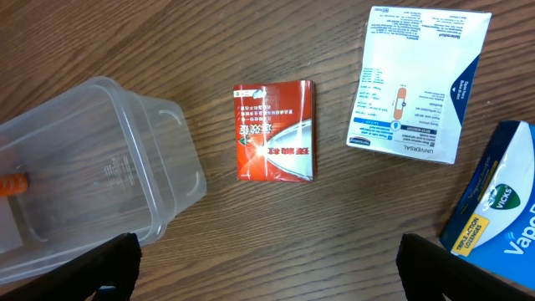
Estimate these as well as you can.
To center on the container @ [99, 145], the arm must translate left.
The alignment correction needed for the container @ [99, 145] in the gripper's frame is 21 centimetres left and 6 centimetres down.
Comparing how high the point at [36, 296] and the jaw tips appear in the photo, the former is lower.
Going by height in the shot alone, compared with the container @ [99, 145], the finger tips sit lower.
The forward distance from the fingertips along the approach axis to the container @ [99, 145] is 23 centimetres.
